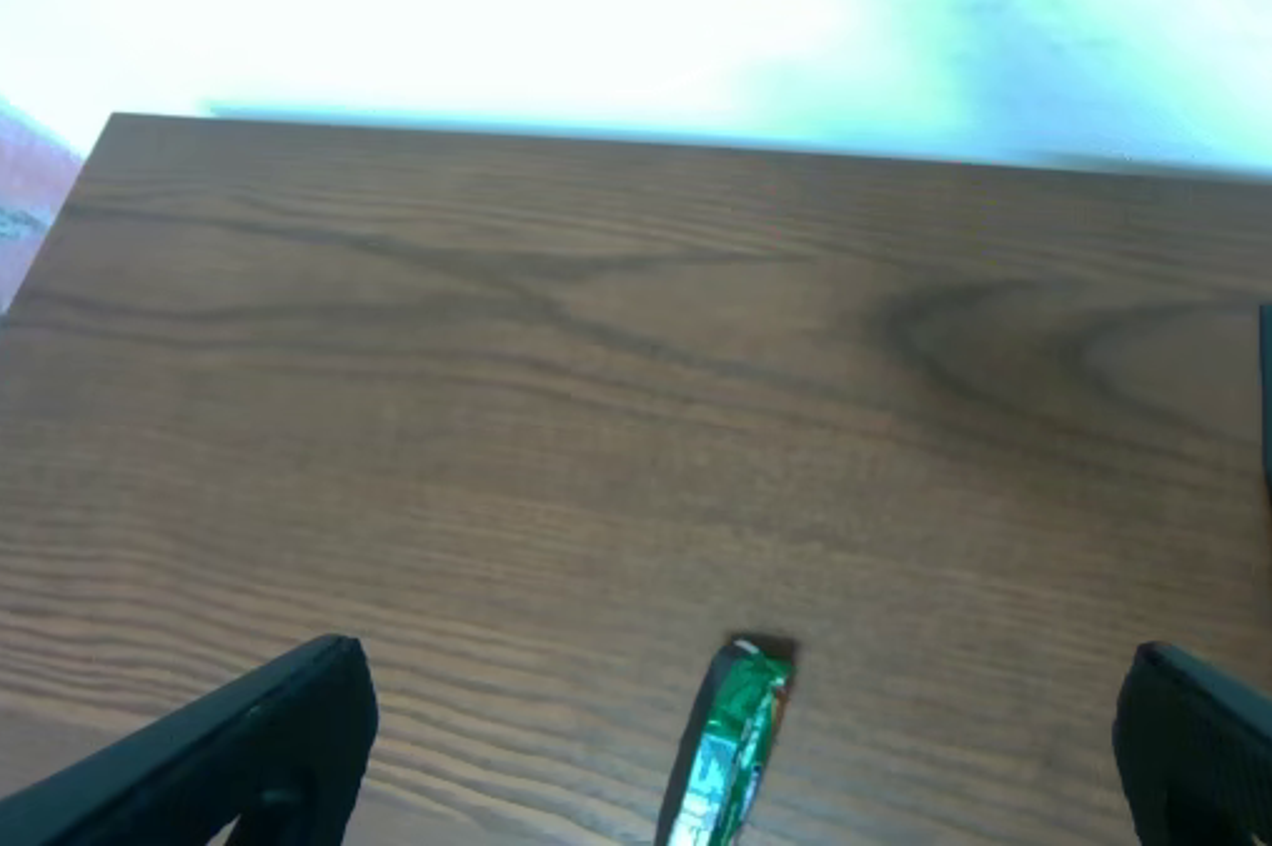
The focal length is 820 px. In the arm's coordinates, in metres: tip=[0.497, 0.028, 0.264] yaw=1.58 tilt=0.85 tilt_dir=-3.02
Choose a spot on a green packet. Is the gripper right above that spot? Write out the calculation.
Green packet: at (734, 722)
Where the gripper would land: (813, 715)
Offset right in the picture ~ -0.030 m
Offset up in the picture ~ -0.003 m
Picture right, in the arm's axes = (cos(yaw), sin(yaw)) = (cos(1.58), sin(1.58)) = (-0.009, 1.000)
Picture up, in the arm's axes = (-sin(yaw), cos(yaw)) = (-1.000, -0.009)
Move = offset right * picture right + offset up * picture up = -0.030 * (-0.009, 1.000) + (-0.003) * (-1.000, -0.009) = (0.003, -0.030) m
Goal = tip + move = (0.497, 0.028) + (0.003, -0.030) = (0.500, -0.002) m
Distance to move = sqrt(0.003**2 + (-0.030)**2) = 0.030 m
Lined up (within 0.02 m)? 0.030 >= 0.02, so no
